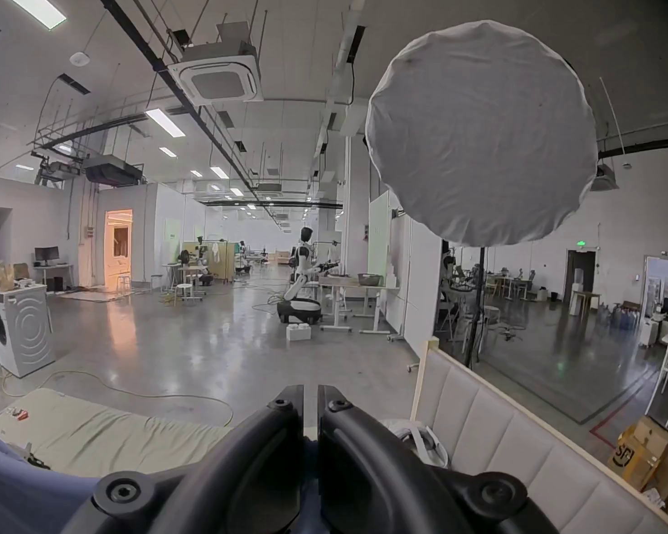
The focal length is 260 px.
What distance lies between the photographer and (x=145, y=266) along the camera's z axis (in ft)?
19.092

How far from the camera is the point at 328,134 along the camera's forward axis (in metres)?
6.659

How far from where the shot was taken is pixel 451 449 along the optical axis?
66.8 centimetres

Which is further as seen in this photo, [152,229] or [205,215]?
[205,215]

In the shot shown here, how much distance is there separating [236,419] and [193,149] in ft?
24.455

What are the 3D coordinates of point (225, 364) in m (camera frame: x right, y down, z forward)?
(-1.145, 1.042, 2.456)

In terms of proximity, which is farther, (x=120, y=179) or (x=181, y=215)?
(x=181, y=215)

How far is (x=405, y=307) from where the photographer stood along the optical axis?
3454 mm

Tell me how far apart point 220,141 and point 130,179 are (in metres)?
2.803

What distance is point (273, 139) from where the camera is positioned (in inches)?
281.83

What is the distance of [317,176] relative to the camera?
24.365ft

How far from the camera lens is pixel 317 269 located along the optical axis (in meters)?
4.058

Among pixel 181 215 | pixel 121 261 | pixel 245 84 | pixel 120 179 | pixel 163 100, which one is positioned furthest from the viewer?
pixel 181 215

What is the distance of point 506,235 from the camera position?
2.818 ft

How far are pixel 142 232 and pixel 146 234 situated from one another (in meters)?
0.167

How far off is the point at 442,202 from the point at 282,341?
2.933m

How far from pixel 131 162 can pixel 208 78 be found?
509.1 cm

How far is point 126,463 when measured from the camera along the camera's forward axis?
0.496m

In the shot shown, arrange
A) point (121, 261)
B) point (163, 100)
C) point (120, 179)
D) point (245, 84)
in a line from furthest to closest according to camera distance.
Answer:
1. point (121, 261)
2. point (120, 179)
3. point (163, 100)
4. point (245, 84)

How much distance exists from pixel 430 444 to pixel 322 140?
7.119 metres

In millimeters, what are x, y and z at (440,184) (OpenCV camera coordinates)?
(381, -296, 849)

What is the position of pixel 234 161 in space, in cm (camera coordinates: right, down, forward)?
(-295.3, -326.4, 710.9)

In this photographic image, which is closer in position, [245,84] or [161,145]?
[245,84]
